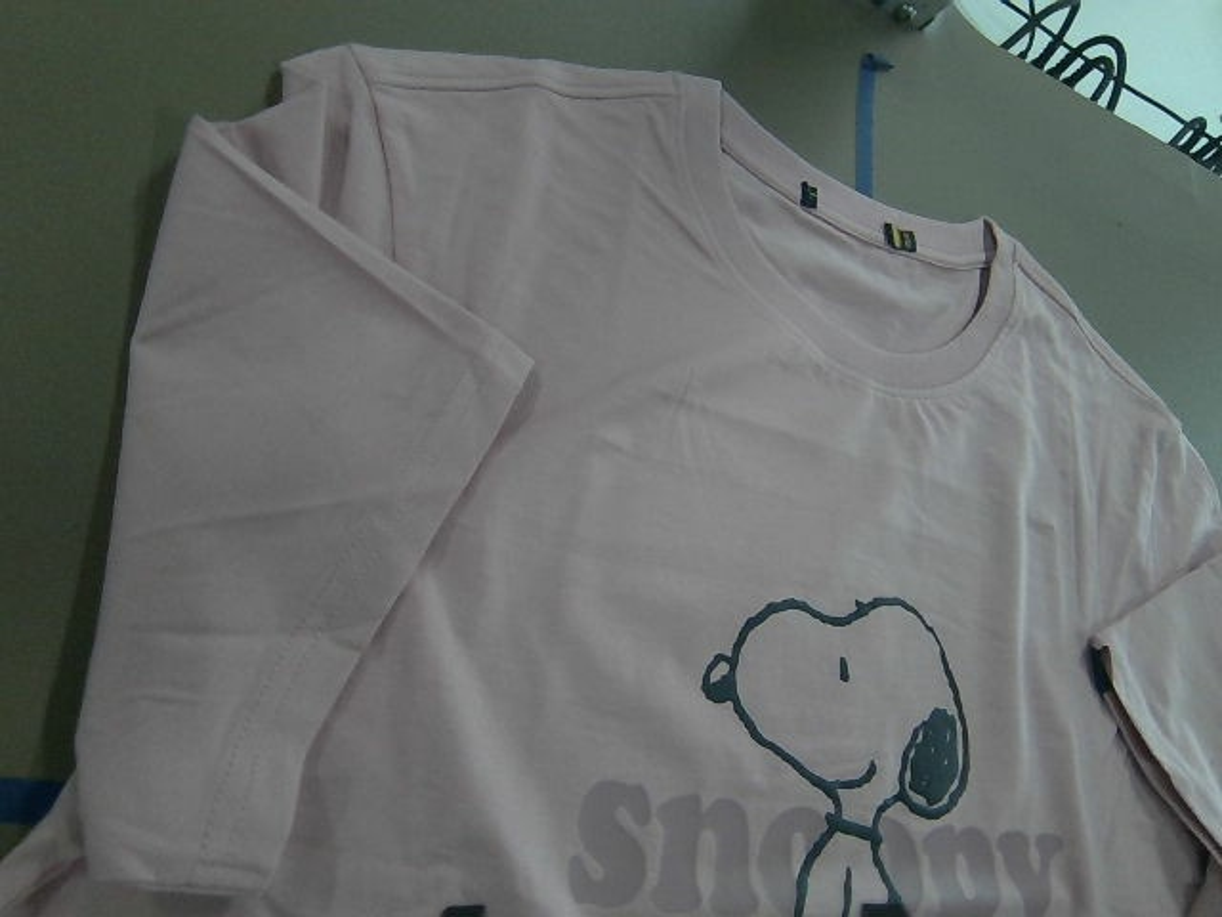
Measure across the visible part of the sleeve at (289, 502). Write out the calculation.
Real size ≈ 8.5 cm
Edge pixels: (120, 459), (429, 539)
Size in the image = √((429 - 120)² + (539 - 459)²) = 319 px
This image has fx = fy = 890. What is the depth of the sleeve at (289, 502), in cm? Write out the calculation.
Distance = focal length × real size / size in the image = 890 × 8.5 / 319 = 23.7 cm
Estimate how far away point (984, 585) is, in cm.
37.1
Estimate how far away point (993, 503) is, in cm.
38.6
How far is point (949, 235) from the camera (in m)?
0.416
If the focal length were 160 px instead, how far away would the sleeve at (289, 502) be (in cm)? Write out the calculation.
Distance = focal length × real size / size in the image = 160 × 8.5 / 319 = 4.3 cm
